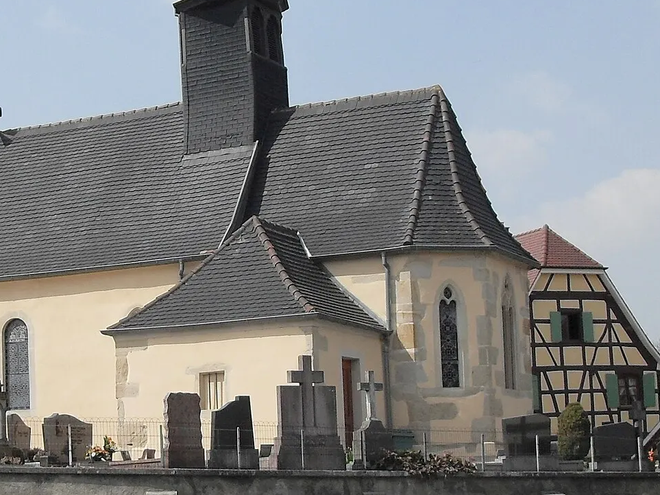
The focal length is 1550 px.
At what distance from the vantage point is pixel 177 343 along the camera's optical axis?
31784mm

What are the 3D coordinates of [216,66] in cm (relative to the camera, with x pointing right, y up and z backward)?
(-279, 445, -3792)

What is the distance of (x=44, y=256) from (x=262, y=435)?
1273 centimetres

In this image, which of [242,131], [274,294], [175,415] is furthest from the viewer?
[242,131]

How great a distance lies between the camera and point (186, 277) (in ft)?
113

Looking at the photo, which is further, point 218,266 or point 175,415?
point 218,266

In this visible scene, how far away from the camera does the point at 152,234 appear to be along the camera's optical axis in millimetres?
36259

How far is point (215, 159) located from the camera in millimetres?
37703

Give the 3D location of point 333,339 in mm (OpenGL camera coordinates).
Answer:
(65, -1867, -31503)

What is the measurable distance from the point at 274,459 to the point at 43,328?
1325cm

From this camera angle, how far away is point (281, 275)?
3169 cm

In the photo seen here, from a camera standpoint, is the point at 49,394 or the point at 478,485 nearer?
the point at 478,485

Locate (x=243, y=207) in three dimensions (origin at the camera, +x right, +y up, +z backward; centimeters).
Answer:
(-203, 94, -3638)

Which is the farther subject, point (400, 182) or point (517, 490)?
point (400, 182)

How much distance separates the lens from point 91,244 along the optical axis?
36.8 metres

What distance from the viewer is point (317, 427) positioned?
85.1 ft

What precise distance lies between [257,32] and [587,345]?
15026mm

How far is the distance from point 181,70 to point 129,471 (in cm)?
1724

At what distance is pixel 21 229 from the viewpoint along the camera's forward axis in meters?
38.4

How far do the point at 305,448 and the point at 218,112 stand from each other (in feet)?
47.3

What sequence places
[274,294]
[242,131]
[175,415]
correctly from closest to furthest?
[175,415] → [274,294] → [242,131]

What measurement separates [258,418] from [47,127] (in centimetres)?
1379

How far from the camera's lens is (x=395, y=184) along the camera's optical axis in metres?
35.4
